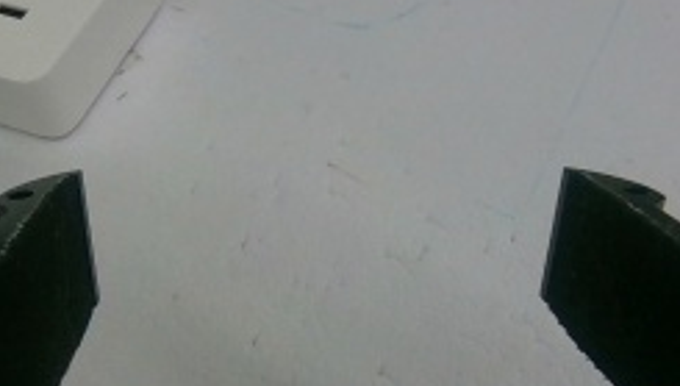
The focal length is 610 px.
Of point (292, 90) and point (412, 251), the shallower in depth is point (412, 251).
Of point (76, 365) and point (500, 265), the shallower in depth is point (76, 365).
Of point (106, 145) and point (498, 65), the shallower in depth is point (106, 145).
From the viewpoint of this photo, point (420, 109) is 23.0cm away.
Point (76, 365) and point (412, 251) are 10.9cm apart.
